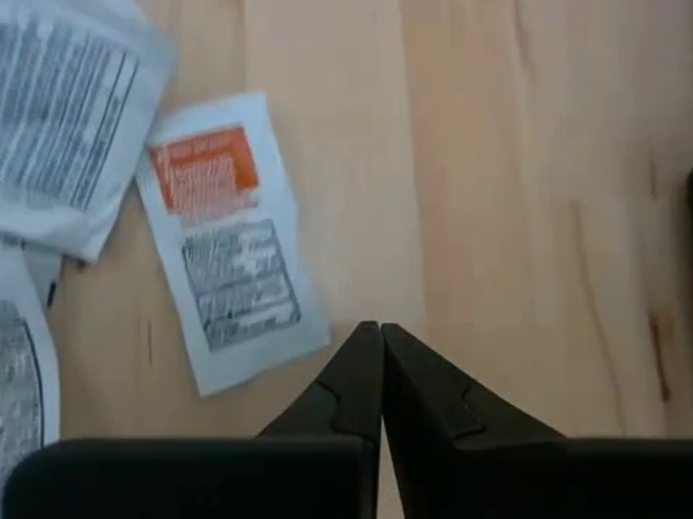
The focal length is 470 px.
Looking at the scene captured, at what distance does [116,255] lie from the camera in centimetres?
9.9

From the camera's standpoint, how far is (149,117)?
9.7cm

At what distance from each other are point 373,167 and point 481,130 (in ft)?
0.12

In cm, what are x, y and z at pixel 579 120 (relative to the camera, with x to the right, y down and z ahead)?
(7.1, -4.3, 14.4)

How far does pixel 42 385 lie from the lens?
9.2cm

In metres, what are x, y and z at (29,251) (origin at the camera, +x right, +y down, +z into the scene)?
(-0.064, -0.002, 0.092)

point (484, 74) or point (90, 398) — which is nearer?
point (90, 398)

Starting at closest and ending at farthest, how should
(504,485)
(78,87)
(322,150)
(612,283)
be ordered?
(504,485), (78,87), (322,150), (612,283)

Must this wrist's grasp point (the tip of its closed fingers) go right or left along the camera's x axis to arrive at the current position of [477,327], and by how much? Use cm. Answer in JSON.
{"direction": "right", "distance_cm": 2.7}

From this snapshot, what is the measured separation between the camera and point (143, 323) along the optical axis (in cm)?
10.0

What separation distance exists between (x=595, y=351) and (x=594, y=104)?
76 mm

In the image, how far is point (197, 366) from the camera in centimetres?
10.1

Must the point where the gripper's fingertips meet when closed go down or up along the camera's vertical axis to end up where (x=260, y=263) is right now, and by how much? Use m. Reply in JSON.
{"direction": "up", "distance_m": 0.018}

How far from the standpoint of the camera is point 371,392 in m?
0.07

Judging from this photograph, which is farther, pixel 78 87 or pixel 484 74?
pixel 484 74

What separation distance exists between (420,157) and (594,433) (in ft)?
0.30

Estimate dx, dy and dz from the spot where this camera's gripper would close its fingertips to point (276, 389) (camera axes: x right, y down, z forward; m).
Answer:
(-0.024, 0.011, -0.002)

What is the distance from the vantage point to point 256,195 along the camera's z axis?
0.11 metres

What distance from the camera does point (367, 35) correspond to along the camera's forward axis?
0.12 meters

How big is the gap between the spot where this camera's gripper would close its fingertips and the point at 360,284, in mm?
15

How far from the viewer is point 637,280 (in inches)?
5.66

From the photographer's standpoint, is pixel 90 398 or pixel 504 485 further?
pixel 90 398

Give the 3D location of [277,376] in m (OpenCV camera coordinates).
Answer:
(-0.016, 0.027, 0.107)

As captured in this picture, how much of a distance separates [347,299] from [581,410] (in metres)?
0.08

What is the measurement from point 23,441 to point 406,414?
2.98 inches

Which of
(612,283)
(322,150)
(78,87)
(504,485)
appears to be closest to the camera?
(504,485)
